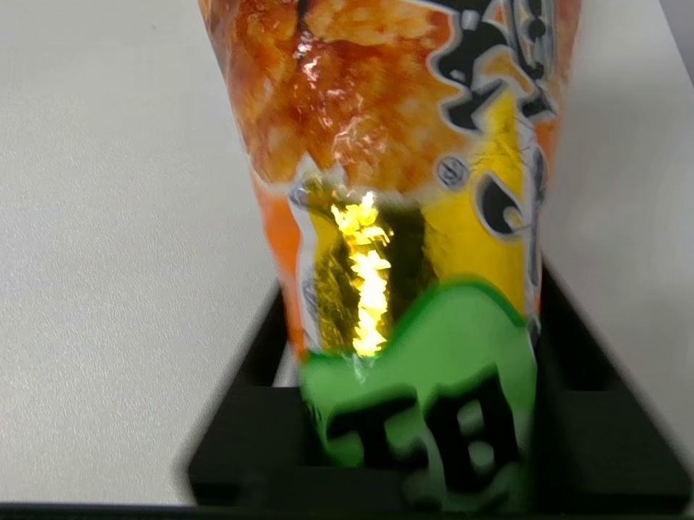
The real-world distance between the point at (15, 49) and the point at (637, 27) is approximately 26.3 centimeters.
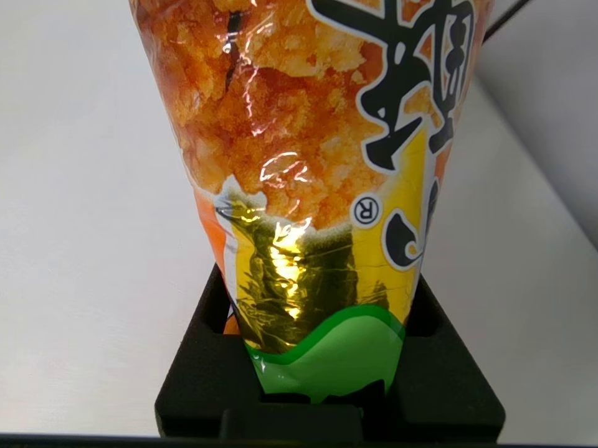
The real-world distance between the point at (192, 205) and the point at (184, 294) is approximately 5.2 centimeters.
